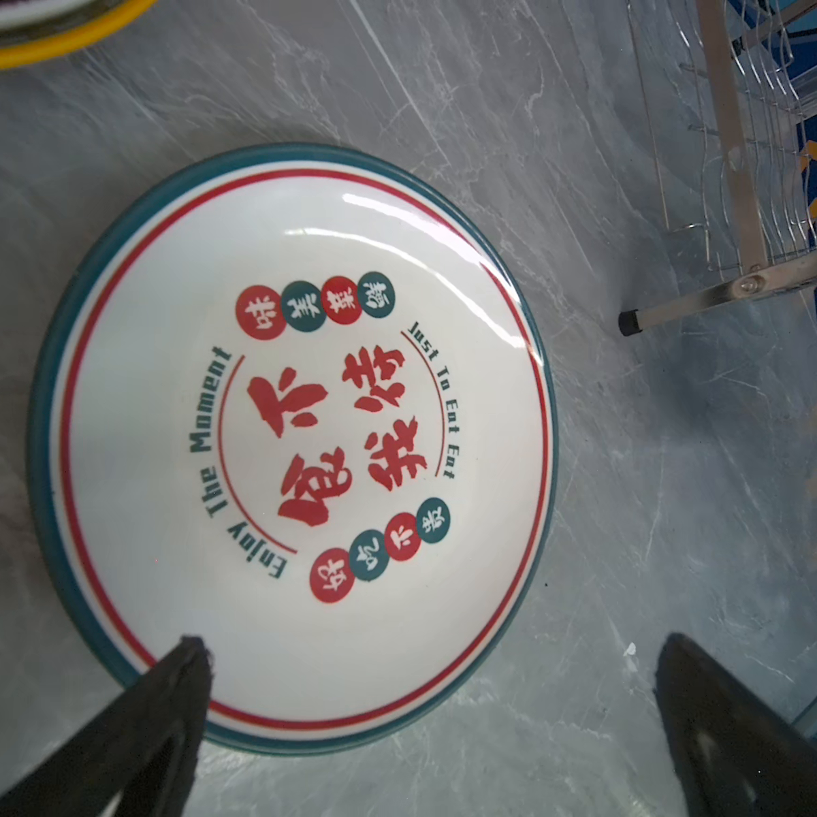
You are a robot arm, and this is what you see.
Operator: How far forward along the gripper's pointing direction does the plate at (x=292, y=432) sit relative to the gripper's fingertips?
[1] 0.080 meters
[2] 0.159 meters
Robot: [1] 0.080 meters
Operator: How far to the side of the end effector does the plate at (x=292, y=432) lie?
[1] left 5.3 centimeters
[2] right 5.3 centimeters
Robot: [1] left 5.3 centimeters
